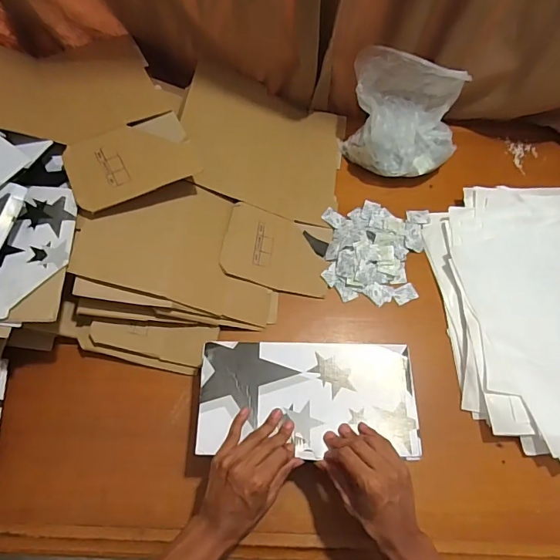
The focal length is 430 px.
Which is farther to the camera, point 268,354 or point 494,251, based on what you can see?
point 494,251

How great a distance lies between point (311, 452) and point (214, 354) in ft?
0.59

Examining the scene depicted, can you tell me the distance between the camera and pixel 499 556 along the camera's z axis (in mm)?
592

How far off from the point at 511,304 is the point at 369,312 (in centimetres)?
22.6

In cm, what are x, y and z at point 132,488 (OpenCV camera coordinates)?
(-21.4, 30.2, 62.7)

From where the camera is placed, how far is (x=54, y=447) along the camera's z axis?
0.64 metres

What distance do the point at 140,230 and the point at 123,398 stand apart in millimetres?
264

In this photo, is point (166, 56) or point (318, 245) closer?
point (318, 245)

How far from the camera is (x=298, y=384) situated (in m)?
0.58

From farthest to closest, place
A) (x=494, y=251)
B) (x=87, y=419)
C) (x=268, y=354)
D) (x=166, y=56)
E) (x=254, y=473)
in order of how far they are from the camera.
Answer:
1. (x=166, y=56)
2. (x=494, y=251)
3. (x=87, y=419)
4. (x=268, y=354)
5. (x=254, y=473)

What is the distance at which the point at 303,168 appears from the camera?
0.83 meters

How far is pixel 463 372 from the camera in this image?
2.243ft

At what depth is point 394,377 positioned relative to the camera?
582mm

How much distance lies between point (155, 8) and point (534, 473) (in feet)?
3.08

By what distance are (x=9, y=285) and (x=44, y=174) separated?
0.658 feet

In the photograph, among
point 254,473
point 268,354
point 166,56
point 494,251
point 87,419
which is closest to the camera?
point 254,473

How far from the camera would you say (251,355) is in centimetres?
59.2

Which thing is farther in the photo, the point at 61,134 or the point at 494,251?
the point at 494,251

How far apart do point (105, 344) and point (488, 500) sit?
61.1 cm

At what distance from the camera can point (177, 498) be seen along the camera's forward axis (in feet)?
2.03

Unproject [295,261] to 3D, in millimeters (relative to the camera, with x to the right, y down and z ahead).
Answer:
(27, -31, 746)

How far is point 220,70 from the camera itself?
83.6 cm

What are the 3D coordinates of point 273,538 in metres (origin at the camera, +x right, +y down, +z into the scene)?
(-0.009, 0.357, 0.596)
